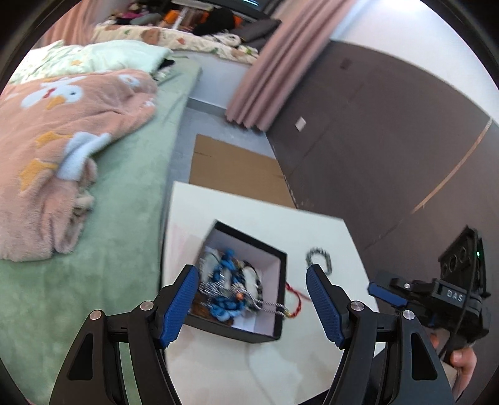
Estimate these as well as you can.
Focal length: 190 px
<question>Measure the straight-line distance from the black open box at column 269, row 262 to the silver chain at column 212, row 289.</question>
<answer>~9.2 cm</answer>
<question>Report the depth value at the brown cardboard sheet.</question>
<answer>~112.7 cm</answer>
